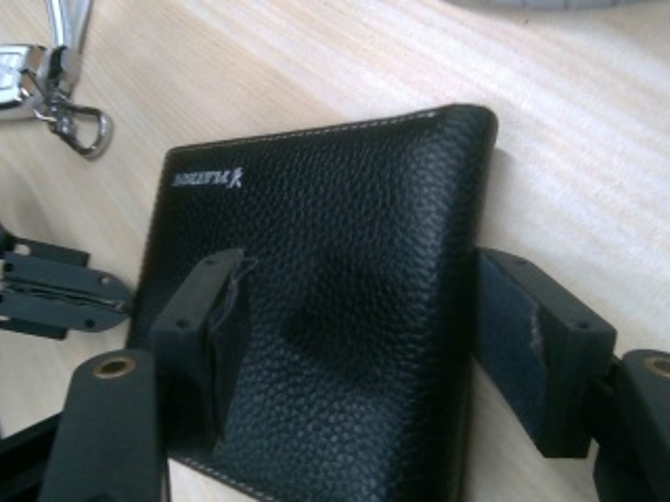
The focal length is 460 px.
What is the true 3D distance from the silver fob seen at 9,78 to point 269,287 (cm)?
20.0
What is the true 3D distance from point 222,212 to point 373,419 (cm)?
7.5
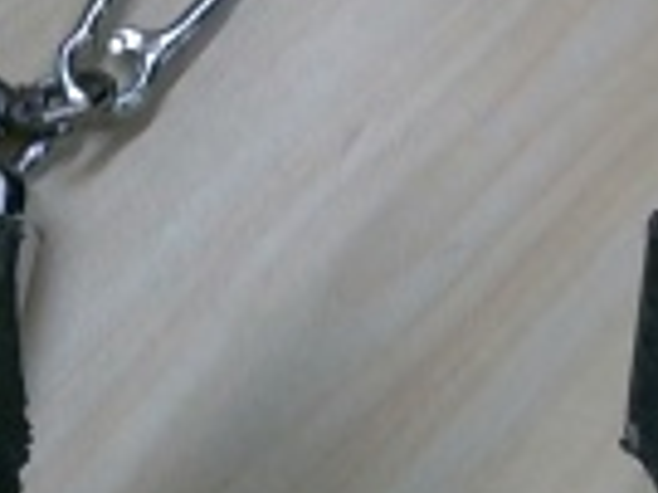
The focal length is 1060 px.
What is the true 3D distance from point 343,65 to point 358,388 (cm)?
5.3
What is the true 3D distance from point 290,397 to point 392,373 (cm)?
1.5
